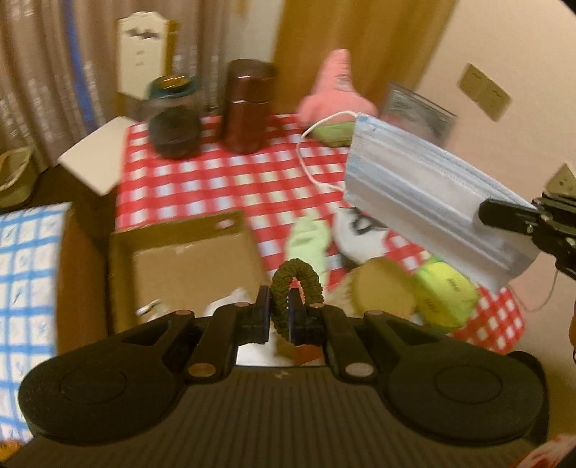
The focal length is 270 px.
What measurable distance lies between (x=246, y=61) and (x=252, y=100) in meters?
0.09

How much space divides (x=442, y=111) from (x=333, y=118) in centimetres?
34.6

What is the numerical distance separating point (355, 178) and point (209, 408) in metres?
0.20

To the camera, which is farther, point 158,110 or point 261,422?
point 158,110

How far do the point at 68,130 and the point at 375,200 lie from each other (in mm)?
1800

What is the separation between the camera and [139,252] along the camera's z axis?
0.41 metres

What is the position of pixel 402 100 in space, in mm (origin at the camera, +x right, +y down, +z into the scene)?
(335, -356, 632)

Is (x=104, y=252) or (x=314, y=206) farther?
(x=104, y=252)

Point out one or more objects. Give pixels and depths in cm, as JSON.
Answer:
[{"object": "dark olive fabric hair scrunchie", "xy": [280, 295], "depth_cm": 13.6}, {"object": "red-and-white checked bench", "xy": [230, 184], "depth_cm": 53.4}, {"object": "pale blue pleated face mask", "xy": [428, 202], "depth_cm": 17.5}, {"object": "open brown cardboard box", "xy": [187, 266], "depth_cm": 41.7}]

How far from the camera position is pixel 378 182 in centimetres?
19.8

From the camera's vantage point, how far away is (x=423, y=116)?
25.11 inches

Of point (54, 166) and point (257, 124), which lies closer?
point (257, 124)

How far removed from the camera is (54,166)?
1.32m

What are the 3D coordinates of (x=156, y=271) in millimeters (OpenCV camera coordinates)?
(-203, 70, 398)

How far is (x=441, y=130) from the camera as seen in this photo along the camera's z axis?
643mm

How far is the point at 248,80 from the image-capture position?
45.2cm

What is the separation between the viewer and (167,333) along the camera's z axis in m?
0.07

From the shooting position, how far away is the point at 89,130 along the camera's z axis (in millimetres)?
1261
